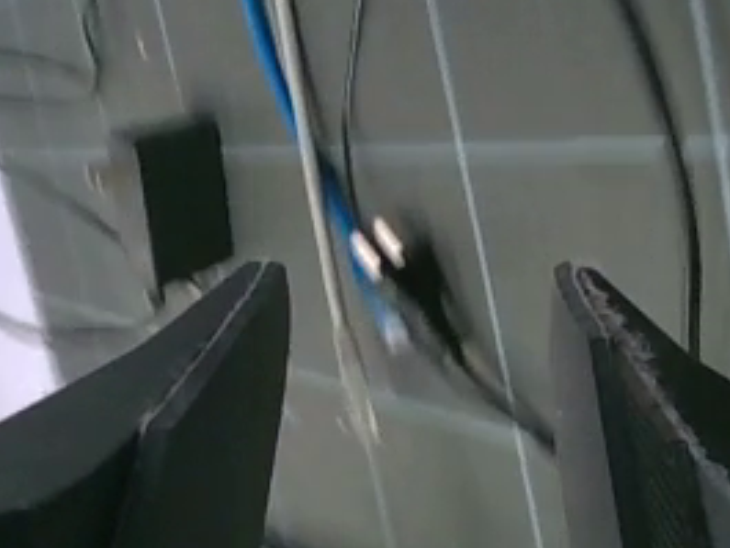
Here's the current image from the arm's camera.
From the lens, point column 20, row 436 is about 0.087 metres away.
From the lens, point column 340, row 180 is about 0.433 metres away.
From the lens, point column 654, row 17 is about 0.277 metres away.
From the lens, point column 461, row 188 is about 0.371 metres away.
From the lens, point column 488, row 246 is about 0.369 metres away.
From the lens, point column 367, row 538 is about 0.523 metres away.
